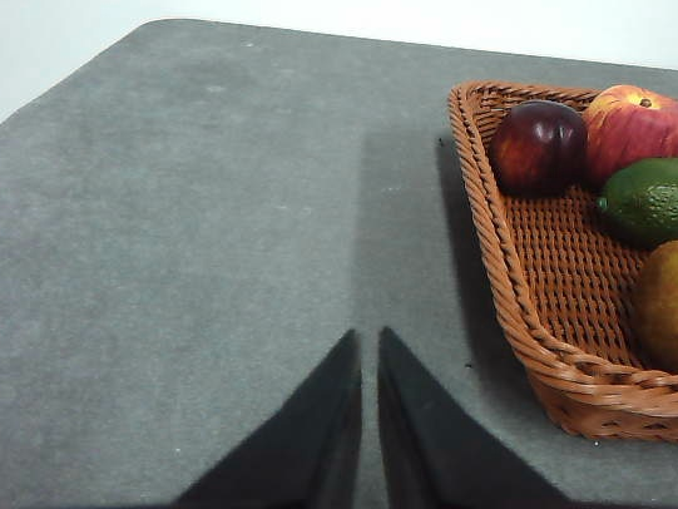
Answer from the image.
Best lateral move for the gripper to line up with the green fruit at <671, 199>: right.
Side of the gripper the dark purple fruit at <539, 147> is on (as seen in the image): right
